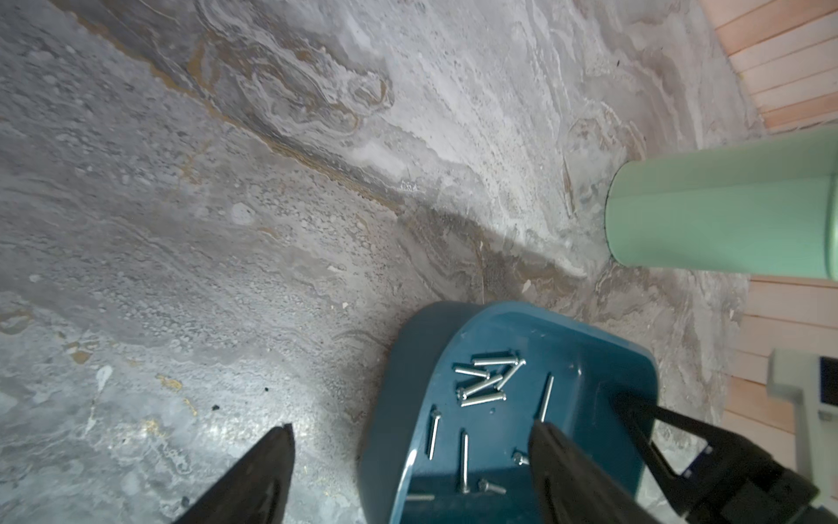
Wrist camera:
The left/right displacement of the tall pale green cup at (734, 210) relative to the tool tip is 23.7cm to the right.
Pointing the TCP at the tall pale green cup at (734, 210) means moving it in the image up.
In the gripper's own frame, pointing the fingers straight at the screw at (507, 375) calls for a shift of 7.8cm to the right and 9.2cm down.
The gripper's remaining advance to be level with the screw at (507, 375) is 11.3cm.
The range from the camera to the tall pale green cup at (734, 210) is 21.5cm.
